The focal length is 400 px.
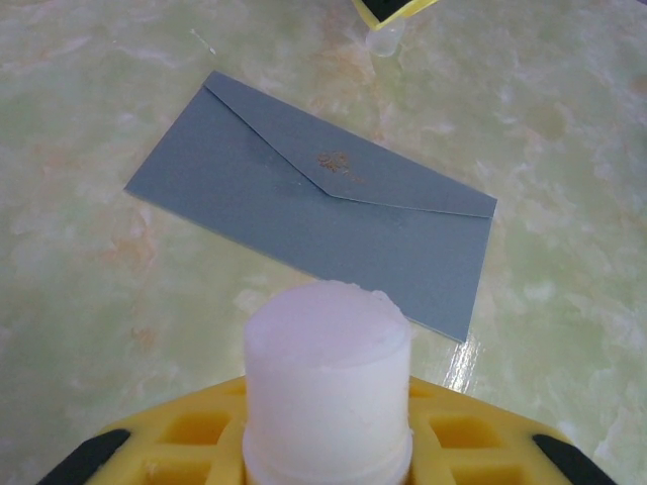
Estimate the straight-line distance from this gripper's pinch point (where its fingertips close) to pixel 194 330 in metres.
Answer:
0.134

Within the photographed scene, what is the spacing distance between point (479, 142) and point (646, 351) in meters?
0.183

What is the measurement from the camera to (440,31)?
352 mm

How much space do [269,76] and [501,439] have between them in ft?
0.921

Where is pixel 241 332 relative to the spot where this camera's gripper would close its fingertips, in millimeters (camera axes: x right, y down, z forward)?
(-45, 19, 118)

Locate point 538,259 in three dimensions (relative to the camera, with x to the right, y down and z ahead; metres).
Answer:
(0.150, 0.012, 0.275)

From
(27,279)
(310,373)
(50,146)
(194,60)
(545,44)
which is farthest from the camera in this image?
(545,44)

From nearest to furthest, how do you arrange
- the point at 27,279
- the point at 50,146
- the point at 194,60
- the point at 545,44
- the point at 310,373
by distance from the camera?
1. the point at 310,373
2. the point at 27,279
3. the point at 50,146
4. the point at 194,60
5. the point at 545,44

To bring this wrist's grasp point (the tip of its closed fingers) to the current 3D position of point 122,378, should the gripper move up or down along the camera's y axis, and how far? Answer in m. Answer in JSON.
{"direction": "down", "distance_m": 0.037}

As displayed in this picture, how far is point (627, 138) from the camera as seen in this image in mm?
348

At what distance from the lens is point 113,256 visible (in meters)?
0.215

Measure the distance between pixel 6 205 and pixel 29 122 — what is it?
0.184 feet

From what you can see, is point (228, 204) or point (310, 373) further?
point (228, 204)

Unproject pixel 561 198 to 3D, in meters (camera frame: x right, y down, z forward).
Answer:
(0.183, -0.034, 0.303)

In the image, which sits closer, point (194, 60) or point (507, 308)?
point (507, 308)

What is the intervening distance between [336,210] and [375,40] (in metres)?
0.167

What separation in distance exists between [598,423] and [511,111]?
0.237 m

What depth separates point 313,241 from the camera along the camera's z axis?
0.793ft

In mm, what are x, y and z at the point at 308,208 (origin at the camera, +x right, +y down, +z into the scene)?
(-9, -21, 250)

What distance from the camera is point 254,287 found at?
22.5 centimetres

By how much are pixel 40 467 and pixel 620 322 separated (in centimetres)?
34.4

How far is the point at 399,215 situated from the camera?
0.262 meters

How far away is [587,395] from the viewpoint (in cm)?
24.2

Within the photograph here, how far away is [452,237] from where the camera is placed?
265mm

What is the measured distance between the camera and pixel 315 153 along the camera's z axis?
0.268 metres

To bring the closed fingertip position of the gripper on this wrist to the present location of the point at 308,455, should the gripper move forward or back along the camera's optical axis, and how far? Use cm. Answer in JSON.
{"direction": "back", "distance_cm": 4.4}

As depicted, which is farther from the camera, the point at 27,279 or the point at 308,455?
the point at 27,279
